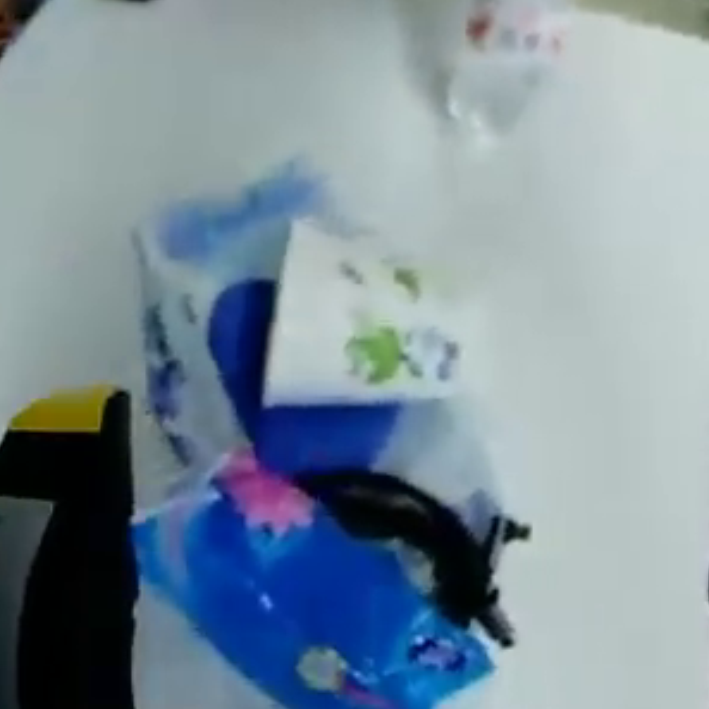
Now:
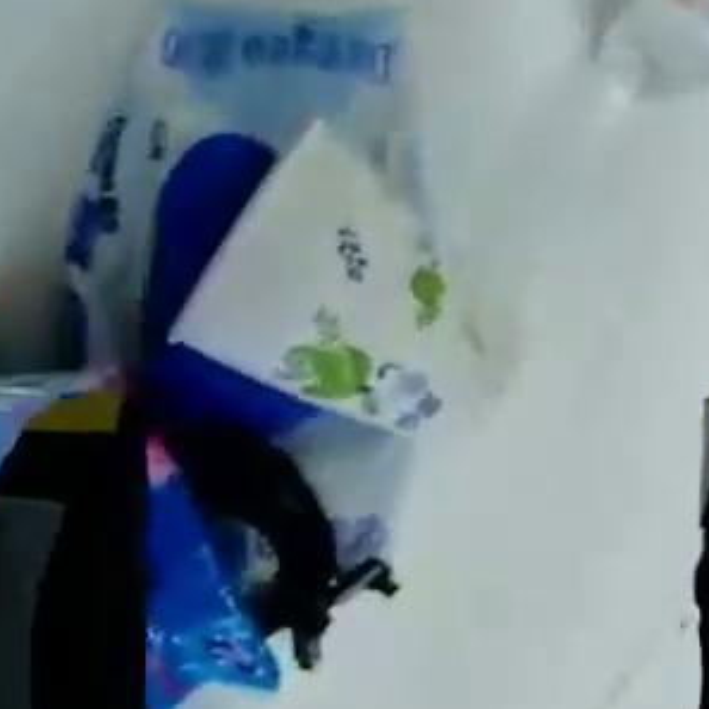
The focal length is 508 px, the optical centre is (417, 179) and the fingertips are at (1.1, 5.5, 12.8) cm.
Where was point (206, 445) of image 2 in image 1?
[326, 481]
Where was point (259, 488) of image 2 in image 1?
[382, 504]
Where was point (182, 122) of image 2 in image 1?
[200, 290]
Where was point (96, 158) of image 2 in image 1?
[148, 339]
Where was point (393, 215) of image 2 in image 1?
[361, 243]
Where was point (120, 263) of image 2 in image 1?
[201, 400]
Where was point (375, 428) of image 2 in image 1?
[435, 400]
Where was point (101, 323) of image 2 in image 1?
[207, 445]
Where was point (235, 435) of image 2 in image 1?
[346, 472]
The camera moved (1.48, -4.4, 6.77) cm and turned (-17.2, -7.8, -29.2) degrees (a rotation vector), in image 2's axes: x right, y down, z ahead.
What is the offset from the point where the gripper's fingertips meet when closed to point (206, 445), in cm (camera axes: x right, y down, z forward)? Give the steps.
Same point in image 1: (326, 481)
Lens distortion: significant, but it mostly cancels in the depth
Corrected for the turn = (326, 481) rotated by (17.2, 7.8, 29.2) degrees = (317, 248)
Shift in y = 248 - 445 = -197 px
Pixels from centre = 248 - 179 = 69 px
Depth = (focal length × move down - pixels from centre × move ahead) / shift = (508 × (-4.4) - 69 × 6.77) / (-197) = (-2235.2 - 467.13) / (-197) = -2702.33 / (-197) = 13.7 cm
Right of the camera ≈ -6.8 cm
Down from the camera ≈ 8.5 cm
From the fingertips = (right, down, depth) - fingertips = (-6.8, 8.5, 13.7) - (1.1, 5.5, 12.8) = (-7.9, 3.0, 0.9) cm
Is that point where the fingertips would close? no
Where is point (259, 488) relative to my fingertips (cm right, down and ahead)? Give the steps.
Same point in image 1: (382, 504)
Lens distortion: too large to triangulate
Depth ≈ 13.4 cm
Right of the camera ≈ -5.0 cm
Down from the camera ≈ 9.8 cm
From the fingertips = (right, down, depth) - fingertips = (-5.0, 9.8, 13.4) - (1.1, 5.5, 12.8) = (-6.1, 4.3, 0.6) cm
Is that point where the fingertips would close? no
